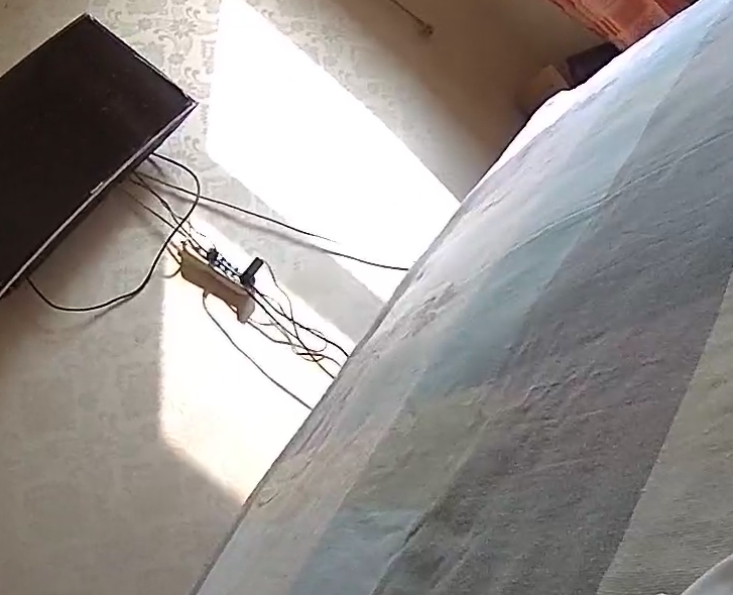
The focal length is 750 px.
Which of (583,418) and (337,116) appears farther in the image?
(337,116)

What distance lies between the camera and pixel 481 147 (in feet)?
7.832

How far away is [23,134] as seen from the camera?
167.0 cm

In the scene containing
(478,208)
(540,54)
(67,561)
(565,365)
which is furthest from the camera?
(540,54)

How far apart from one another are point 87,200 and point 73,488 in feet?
2.167

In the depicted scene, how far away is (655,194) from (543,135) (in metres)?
0.771

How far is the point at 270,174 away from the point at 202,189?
0.646 feet

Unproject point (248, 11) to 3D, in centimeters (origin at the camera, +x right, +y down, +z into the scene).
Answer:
(-37.2, -89.7, 219.8)

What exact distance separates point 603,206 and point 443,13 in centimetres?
203.3

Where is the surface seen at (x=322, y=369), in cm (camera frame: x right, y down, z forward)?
(-11.2, 17.9, 188.3)

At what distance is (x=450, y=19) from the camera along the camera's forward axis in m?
2.504

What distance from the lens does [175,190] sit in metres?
1.894

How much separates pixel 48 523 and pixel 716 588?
1561 mm

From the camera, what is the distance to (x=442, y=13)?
2.506m

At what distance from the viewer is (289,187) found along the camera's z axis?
2032 millimetres

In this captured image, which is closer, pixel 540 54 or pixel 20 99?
pixel 20 99

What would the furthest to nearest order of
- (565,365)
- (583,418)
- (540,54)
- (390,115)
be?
(540,54), (390,115), (565,365), (583,418)

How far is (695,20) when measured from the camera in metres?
1.096

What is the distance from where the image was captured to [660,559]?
27.3 centimetres

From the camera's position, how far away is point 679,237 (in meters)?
0.491

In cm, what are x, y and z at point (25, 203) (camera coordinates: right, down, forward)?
(-78.5, -25.1, 161.6)

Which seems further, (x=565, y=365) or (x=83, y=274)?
(x=83, y=274)

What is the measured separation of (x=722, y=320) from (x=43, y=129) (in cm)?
170.2
